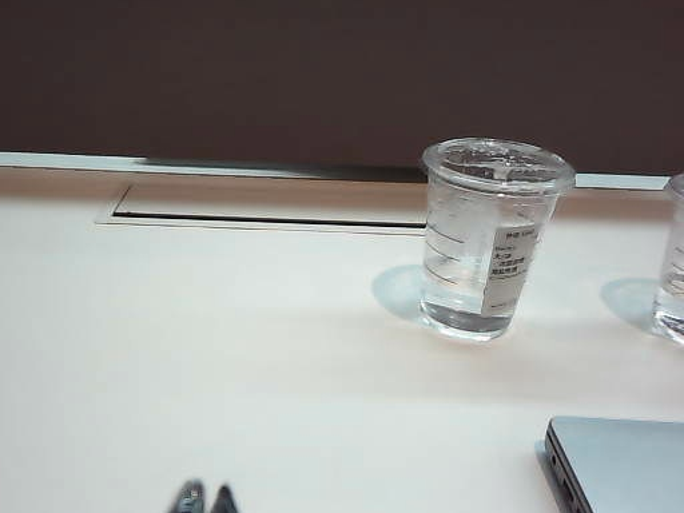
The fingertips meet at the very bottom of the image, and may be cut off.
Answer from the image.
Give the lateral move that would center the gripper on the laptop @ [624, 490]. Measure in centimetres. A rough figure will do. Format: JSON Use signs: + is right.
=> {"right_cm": 18}
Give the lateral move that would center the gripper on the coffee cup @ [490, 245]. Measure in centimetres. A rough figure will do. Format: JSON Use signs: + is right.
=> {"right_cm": 15}
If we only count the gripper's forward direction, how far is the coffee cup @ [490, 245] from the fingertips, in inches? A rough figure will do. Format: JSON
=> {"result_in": 11}
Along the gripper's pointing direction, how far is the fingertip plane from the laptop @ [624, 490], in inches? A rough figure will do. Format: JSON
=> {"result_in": 5}
